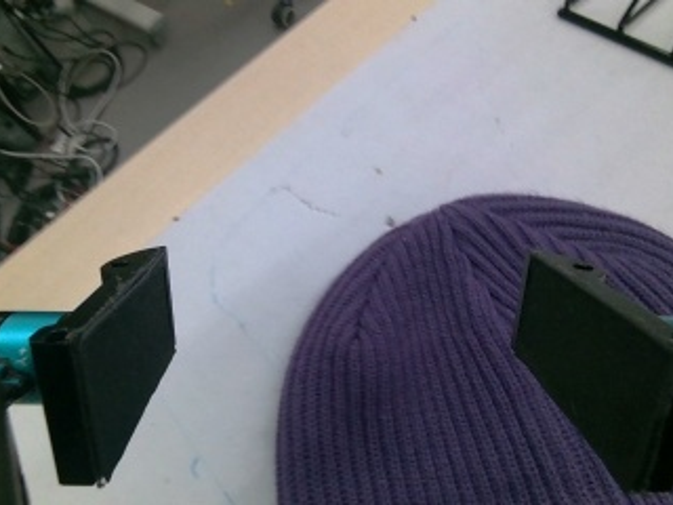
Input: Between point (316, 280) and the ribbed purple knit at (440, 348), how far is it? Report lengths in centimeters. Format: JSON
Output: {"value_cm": 7.2}
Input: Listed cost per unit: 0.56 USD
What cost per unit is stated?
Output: The stated cost per unit is 0.56 USD.
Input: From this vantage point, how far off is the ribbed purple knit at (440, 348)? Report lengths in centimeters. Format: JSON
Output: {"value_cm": 19.3}
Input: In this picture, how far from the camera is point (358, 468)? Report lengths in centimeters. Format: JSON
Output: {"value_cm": 17.9}
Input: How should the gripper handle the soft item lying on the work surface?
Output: It should pinch a fold of the fabric gently and lift it slowly to avoid snagging or stretching it.
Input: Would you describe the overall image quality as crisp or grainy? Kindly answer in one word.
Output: Grainy.
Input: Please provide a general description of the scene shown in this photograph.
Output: A purple ribbed knit item, resembling a beanie, lies on a white work surface with a light wood-coloured edge, between two black gripper jaws. Part of a black wire object is visible at the upper right, and tangled cables lie in the background at the upper left.
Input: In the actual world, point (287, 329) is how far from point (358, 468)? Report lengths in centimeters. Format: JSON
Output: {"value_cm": 7.4}
